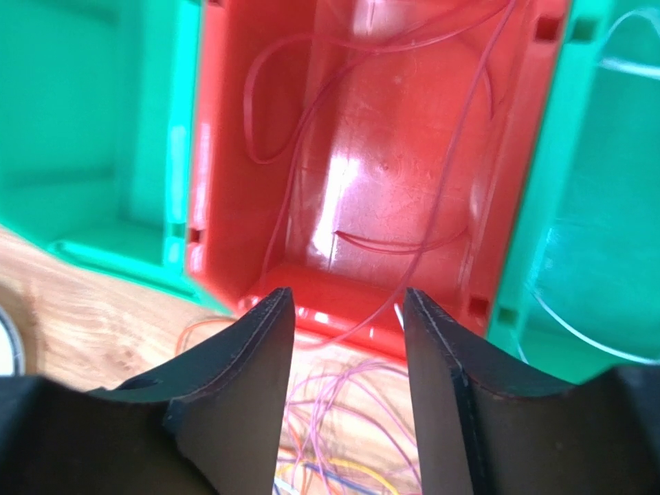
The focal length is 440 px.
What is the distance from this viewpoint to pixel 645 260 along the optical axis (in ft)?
0.64

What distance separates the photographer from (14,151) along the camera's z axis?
220mm

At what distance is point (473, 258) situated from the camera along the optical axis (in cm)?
14.9

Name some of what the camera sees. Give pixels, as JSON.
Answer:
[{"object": "thin red cable", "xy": [443, 181]}]

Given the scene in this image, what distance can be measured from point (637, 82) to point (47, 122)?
0.28m

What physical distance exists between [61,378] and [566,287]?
0.35m

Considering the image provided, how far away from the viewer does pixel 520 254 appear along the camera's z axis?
0.458 ft

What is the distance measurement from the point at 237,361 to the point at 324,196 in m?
0.16

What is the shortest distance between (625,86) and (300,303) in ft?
0.57

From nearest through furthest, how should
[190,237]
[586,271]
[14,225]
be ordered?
1. [190,237]
2. [586,271]
3. [14,225]

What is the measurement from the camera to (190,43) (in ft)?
0.54

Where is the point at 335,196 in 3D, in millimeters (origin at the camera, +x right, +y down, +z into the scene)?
(3, -27, 238)

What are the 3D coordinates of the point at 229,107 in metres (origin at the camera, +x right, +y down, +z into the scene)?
(-0.038, -0.054, 0.172)

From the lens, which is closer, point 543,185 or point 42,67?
point 543,185

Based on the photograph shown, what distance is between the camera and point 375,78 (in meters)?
0.22

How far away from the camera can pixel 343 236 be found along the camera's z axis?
0.24 m

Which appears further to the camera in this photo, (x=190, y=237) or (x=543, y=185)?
(x=190, y=237)

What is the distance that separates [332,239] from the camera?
24.4 cm
